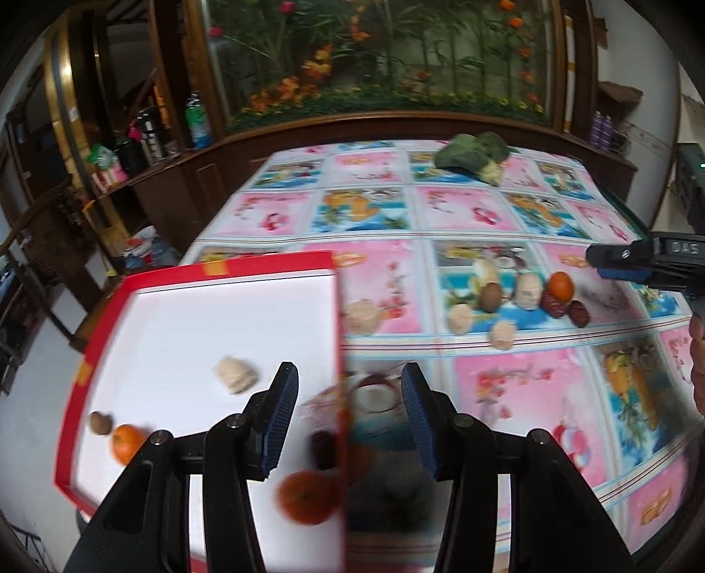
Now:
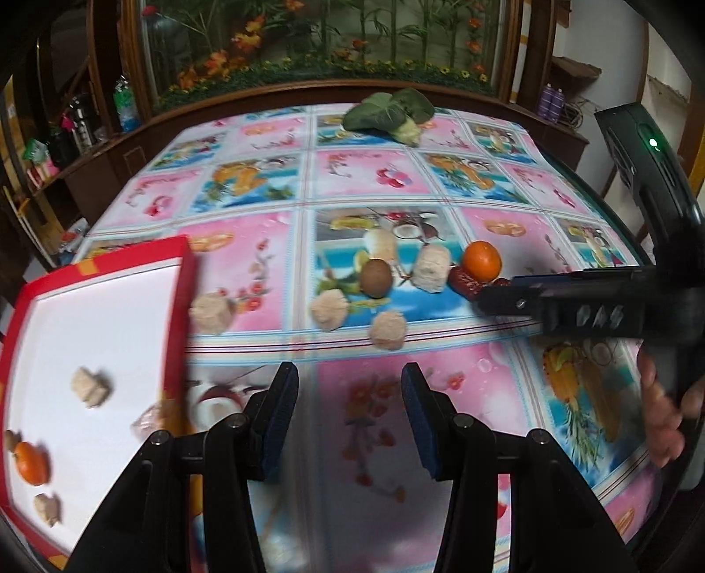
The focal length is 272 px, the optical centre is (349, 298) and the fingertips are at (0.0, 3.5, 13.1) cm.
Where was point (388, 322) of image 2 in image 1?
[504, 329]
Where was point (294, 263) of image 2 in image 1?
[424, 283]
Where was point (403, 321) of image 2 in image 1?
[513, 329]
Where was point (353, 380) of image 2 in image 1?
[480, 371]
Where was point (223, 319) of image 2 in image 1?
[376, 322]
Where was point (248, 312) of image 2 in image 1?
[392, 318]
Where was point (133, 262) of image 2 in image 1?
[273, 269]
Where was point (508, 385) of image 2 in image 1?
[581, 379]
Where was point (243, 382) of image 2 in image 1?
[395, 372]
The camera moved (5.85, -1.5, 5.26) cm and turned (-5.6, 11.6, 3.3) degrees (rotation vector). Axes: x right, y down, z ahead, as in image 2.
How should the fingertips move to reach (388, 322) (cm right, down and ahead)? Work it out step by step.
Same point in image 1: (504, 329)
Lens distortion: too large to triangulate
Estimated depth ≈ 15.4 cm
Right of the camera = (x - centre x) × depth / focal length = (388 - 349) × 15.4 / 272 = 2.2 cm
Down from the camera = (y - centre y) × depth / focal length = (322 - 298) × 15.4 / 272 = 1.4 cm
Offset = (right, down, depth) - fingertips = (2.2, 1.4, 15.4) - (0.0, 3.5, 13.1) = (2.2, -2.1, 2.3) cm
Is that point where the fingertips would close? no
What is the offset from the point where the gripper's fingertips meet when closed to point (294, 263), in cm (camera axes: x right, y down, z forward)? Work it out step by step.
Same point in image 1: (424, 283)
Lens distortion: small
Corrected for the turn = (424, 283) rotated by (5.6, -11.6, -3.3) degrees = (366, 254)
Disparity in x = 366 - 294 = 72 px
Pixels from centre = 366 - 349 = 17 px
Depth = (focal length × move right - pixels from centre × move ahead) / disparity = (272 × 5.85 - 17 × 5.26) / 72 = (1591.2 - 89.42) / 72 = 1501.78 / 72 = 20.9 cm
Right of the camera = (x - centre x) × depth / focal length = (294 - 349) × 20.9 / 272 = -4.2 cm
Down from the camera = (y - centre y) × depth / focal length = (263 - 298) × 20.9 / 272 = -2.7 cm
Offset = (right, down, depth) - fingertips = (-4.2, -2.7, 20.9) - (0.0, 3.5, 13.1) = (-4.2, -6.2, 7.8) cm
Is that point where the fingertips would close? no
